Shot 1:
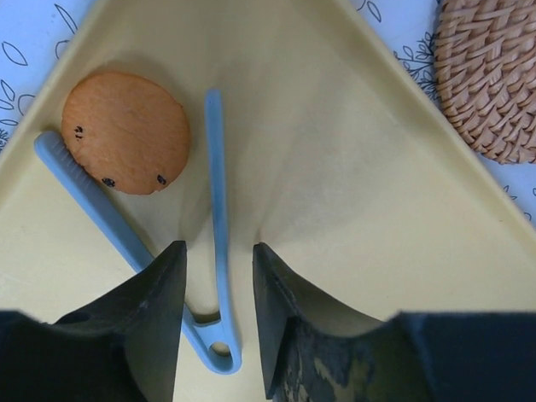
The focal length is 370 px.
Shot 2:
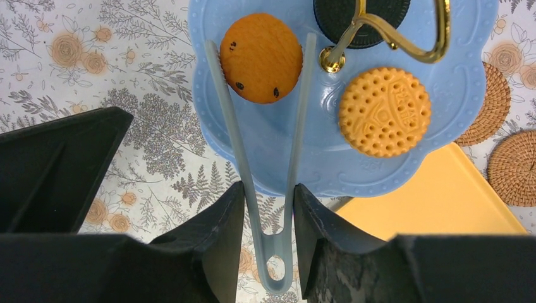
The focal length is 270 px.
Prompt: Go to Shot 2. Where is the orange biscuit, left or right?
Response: right

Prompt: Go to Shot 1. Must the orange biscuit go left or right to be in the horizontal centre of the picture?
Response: right

